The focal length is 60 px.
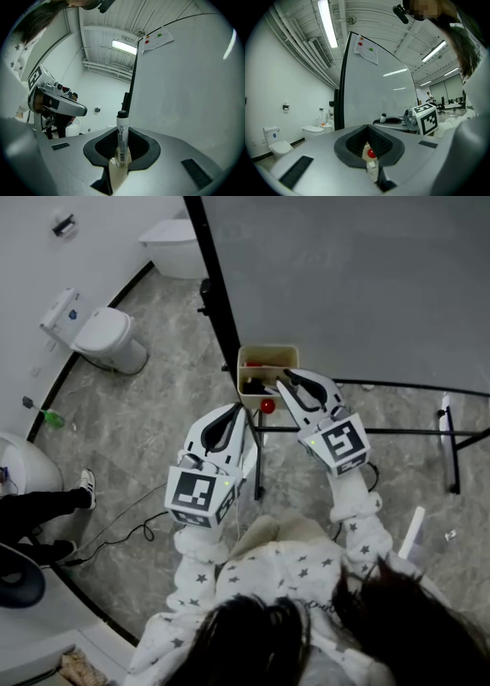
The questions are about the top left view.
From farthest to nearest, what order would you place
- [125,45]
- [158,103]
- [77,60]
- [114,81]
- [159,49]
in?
1. [114,81]
2. [77,60]
3. [125,45]
4. [159,49]
5. [158,103]

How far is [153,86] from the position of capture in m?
0.180

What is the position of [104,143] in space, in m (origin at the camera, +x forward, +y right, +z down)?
(0.060, -0.023, 0.059)

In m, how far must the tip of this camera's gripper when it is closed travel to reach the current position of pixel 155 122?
0.102

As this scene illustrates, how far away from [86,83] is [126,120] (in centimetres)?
244.8

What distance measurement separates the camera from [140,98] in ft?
0.684

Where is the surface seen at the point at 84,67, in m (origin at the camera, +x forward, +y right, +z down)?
(1.990, -1.582, -1.280)

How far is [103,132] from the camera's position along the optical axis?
77mm

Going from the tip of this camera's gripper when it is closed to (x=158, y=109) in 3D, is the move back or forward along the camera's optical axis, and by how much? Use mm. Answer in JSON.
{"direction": "forward", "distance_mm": 40}

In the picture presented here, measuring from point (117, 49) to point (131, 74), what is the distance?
37.86 inches

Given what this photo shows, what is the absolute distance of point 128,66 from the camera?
2085 millimetres

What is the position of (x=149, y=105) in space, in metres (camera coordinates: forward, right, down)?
(0.170, 0.083, 0.026)

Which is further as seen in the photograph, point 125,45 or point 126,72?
point 126,72

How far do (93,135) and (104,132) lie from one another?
18 mm

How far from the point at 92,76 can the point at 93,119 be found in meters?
1.657

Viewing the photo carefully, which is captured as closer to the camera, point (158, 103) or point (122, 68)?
point (158, 103)

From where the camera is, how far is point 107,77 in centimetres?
225.0

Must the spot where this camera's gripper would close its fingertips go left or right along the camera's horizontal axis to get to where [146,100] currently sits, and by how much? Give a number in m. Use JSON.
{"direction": "right", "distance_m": 0.085}

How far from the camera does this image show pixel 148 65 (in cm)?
23.0

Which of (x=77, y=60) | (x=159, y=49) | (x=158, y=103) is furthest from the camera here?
(x=77, y=60)

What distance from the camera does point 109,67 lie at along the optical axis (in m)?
1.867

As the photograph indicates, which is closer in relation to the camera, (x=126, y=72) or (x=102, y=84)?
(x=126, y=72)

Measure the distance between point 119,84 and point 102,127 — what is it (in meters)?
1.758

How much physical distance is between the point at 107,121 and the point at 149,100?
2077mm

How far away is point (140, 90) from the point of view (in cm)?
21.8

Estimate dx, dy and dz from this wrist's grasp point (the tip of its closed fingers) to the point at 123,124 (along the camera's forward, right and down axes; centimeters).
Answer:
(-2.5, 0.8, -1.3)
